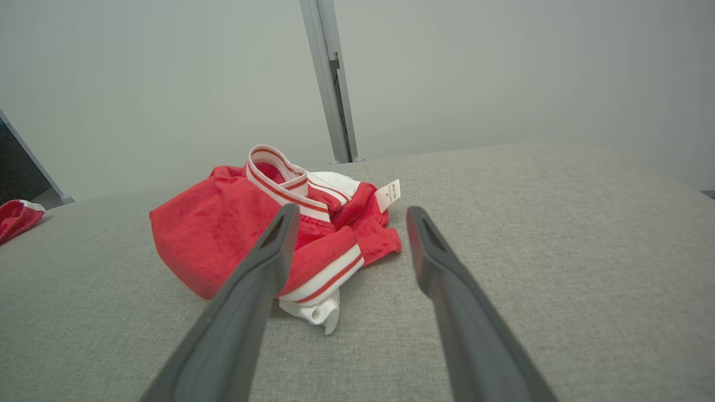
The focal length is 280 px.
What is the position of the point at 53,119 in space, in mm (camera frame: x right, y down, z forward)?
(-869, -228, 743)

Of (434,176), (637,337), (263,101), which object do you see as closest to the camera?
(637,337)

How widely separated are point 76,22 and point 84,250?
644 mm

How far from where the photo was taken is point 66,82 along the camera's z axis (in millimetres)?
683

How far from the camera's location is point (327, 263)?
18.4 cm

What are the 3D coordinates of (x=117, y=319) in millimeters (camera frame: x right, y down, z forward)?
(-202, 103, 224)

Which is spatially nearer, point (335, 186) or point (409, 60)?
point (335, 186)

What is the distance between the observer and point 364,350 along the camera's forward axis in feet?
0.570

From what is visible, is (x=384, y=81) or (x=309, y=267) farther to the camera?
(x=384, y=81)

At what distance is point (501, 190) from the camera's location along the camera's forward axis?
0.969 feet

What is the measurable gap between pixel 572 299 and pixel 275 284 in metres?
0.203

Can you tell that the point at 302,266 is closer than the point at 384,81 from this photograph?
Yes

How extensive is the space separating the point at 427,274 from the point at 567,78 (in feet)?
2.331

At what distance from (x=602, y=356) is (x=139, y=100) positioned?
954 millimetres

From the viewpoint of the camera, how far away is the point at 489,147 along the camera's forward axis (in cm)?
41.2

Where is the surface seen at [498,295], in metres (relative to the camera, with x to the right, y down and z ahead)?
(0.102, 0.069, 0.191)

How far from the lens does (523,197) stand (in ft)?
0.917

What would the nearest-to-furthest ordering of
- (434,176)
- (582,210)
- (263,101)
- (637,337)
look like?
1. (637,337)
2. (582,210)
3. (434,176)
4. (263,101)

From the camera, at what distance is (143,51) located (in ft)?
2.056

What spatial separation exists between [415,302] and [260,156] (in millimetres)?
172

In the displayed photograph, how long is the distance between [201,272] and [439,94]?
1.973ft

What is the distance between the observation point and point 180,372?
0.050 meters

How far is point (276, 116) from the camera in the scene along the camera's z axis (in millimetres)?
683
